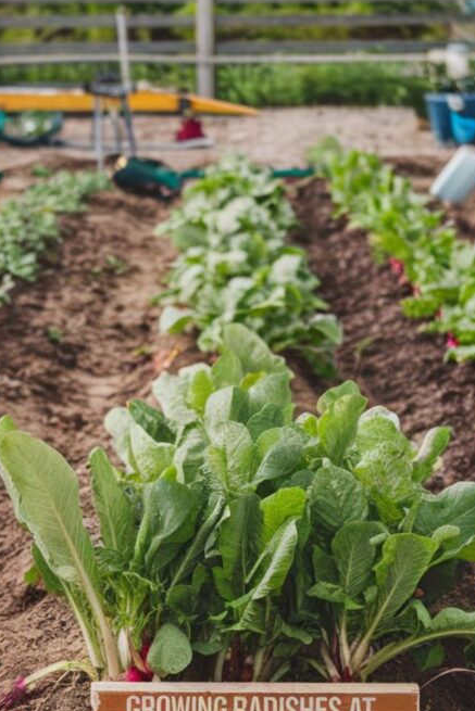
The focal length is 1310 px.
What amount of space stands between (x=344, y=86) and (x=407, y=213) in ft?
34.0

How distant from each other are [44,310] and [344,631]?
4574 mm

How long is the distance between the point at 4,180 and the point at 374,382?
21.7 feet

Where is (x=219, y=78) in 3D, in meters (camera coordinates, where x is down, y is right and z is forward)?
(-3.74, -0.25, 17.83)

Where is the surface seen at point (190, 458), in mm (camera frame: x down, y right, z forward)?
(222, -100, 2824)

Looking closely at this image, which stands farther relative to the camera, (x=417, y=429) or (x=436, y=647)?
(x=417, y=429)

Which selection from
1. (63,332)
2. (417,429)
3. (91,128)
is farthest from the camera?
(91,128)

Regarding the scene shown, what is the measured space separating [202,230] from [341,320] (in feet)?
3.40

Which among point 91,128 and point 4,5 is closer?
point 91,128

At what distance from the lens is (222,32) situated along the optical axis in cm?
2168

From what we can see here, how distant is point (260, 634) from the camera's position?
2.73m

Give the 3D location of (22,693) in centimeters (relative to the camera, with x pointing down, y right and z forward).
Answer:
(77, -49, 298)

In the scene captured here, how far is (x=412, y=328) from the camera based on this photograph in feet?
20.7

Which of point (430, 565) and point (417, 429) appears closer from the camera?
point (430, 565)

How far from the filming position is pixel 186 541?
107 inches

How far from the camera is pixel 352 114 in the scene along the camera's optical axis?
16.9 m

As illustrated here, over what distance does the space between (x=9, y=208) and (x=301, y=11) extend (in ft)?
46.8

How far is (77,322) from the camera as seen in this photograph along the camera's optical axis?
6.91 m

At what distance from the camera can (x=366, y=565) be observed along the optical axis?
2.60 metres

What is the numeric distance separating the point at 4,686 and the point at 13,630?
17.6 inches

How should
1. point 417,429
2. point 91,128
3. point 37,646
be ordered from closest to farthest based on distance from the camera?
1. point 37,646
2. point 417,429
3. point 91,128

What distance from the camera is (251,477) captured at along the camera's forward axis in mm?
2799

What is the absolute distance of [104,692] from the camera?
253cm
